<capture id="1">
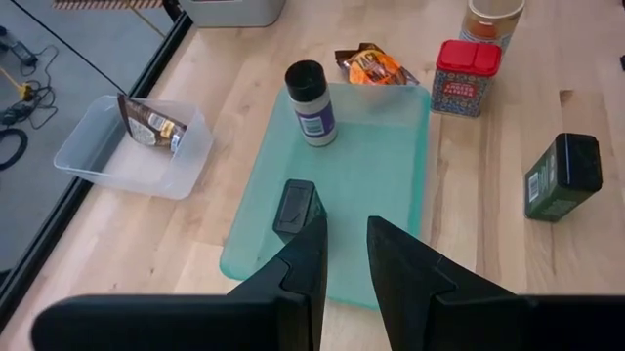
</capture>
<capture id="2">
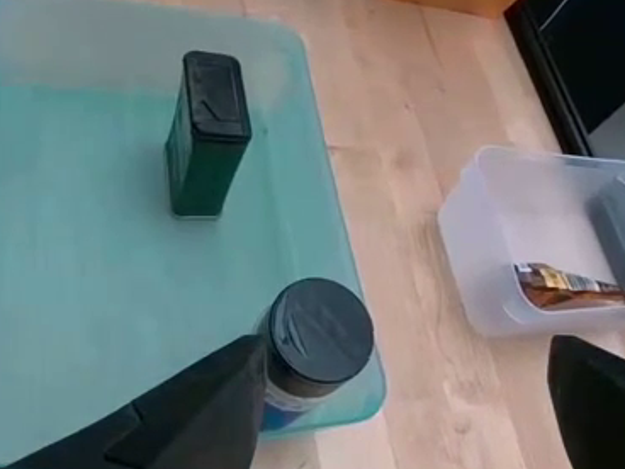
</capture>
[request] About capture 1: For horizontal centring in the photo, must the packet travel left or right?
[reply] right
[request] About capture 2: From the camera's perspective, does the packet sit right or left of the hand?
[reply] right
